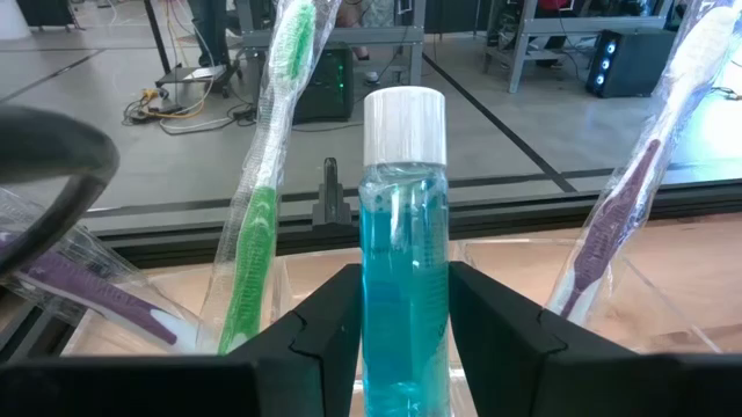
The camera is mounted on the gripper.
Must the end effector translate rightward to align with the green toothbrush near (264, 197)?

Nope.

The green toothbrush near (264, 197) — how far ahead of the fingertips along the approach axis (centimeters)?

2.3 cm more.

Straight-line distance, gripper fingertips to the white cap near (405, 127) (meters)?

0.043 m.

